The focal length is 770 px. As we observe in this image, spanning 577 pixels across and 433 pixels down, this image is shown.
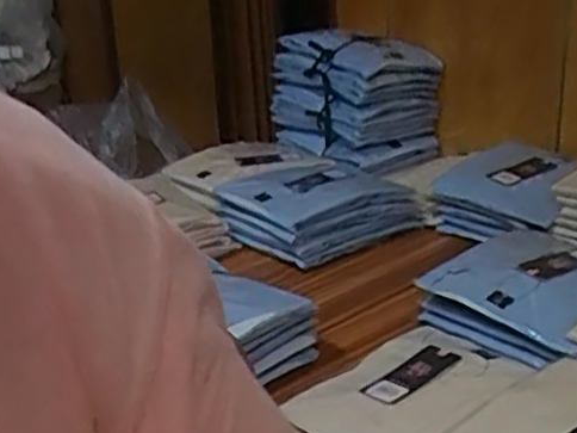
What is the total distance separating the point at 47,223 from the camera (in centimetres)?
19.0

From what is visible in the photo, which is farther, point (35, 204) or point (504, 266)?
point (504, 266)

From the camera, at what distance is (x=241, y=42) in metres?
2.676

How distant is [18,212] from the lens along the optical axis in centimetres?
18.5

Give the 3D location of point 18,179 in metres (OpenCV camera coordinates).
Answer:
(-0.064, -0.009, 0.188)

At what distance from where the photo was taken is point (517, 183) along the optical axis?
1.146 metres

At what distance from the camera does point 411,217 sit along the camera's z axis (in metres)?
1.282

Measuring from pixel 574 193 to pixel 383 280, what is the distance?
0.938ft

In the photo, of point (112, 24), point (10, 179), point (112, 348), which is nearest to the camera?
point (10, 179)

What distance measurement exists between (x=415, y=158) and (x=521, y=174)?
0.334 m

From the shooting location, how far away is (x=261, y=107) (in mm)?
2768

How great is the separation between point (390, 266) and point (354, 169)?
0.996 ft

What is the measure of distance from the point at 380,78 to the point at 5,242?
123.2 centimetres

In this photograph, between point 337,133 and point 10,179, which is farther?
point 337,133

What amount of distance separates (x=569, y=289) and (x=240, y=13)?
2.030 meters

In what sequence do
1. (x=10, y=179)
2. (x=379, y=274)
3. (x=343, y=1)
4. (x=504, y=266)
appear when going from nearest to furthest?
1. (x=10, y=179)
2. (x=504, y=266)
3. (x=379, y=274)
4. (x=343, y=1)

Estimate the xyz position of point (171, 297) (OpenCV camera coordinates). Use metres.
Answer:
(-0.035, 0.024, 0.231)

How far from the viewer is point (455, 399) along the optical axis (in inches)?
30.07

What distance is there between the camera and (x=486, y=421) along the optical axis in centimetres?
68.4

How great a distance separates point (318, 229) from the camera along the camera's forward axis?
1.140 m

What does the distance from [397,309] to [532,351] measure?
0.711 ft

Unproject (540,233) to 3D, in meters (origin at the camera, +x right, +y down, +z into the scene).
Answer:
(0.356, 0.024, 1.076)

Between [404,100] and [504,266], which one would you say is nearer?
[504,266]
